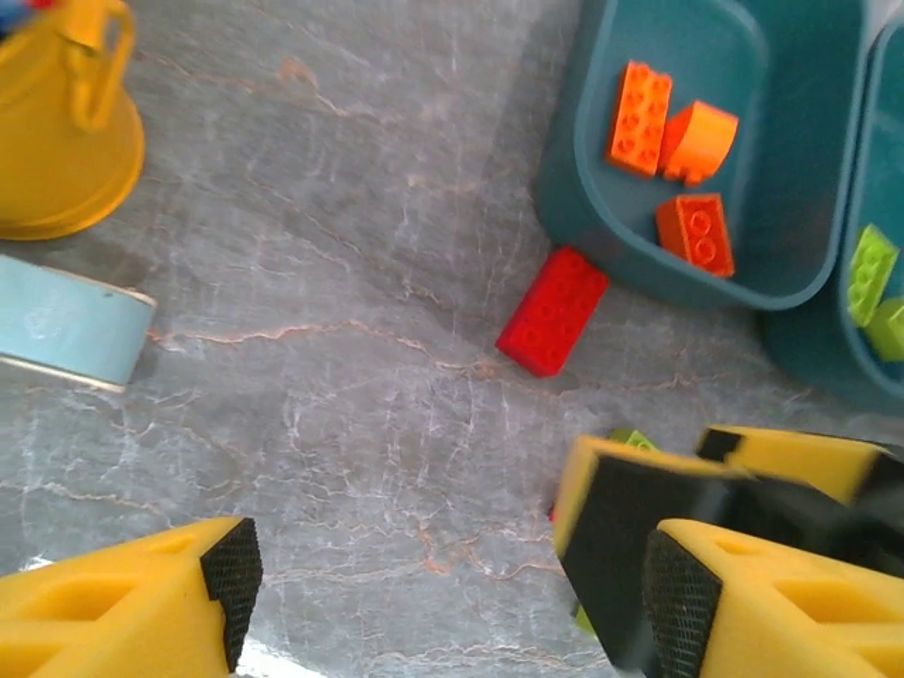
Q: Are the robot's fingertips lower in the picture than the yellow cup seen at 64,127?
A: yes
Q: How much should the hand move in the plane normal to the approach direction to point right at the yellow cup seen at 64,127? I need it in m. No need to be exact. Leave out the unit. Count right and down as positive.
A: [-0.13, -0.06]
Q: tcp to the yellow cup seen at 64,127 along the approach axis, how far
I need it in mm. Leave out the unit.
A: 119
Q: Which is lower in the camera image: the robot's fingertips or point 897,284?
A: the robot's fingertips
